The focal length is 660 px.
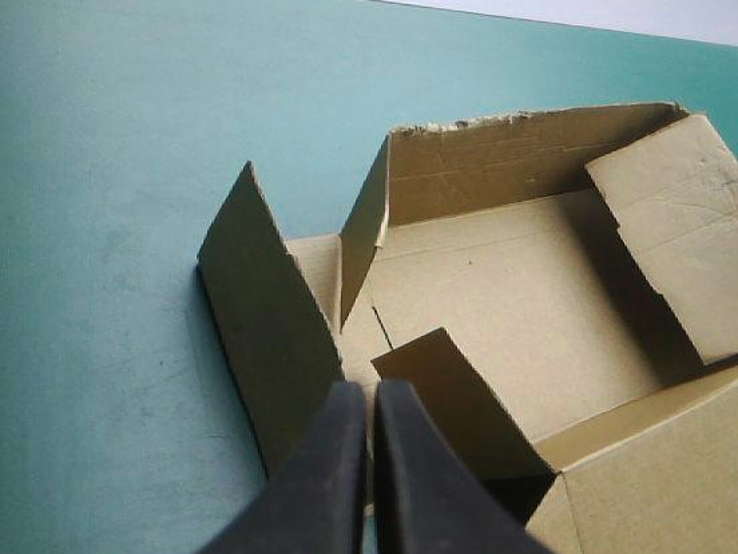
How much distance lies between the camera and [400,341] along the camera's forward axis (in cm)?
42.6

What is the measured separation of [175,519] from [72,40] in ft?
1.111

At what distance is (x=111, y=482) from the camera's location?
339 millimetres

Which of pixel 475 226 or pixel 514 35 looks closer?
pixel 475 226

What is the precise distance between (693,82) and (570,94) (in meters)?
0.194

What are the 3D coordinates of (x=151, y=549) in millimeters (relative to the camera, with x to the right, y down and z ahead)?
(-106, 133, 330)

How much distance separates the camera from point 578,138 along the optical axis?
1.523 ft

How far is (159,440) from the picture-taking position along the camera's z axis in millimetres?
356

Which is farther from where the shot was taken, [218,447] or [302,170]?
[302,170]

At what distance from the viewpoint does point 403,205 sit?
1.461 feet

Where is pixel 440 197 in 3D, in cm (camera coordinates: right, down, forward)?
(5.0, -5.5, 45.6)

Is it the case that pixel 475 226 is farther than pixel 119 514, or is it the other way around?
pixel 475 226

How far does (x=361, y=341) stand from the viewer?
1.368 feet

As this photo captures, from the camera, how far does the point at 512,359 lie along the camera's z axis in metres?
0.453

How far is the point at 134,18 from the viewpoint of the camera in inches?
19.82

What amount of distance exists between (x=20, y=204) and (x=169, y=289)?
3.95 inches

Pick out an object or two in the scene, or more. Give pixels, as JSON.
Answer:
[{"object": "lid", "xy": [695, 491]}]

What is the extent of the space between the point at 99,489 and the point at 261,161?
24.3 centimetres
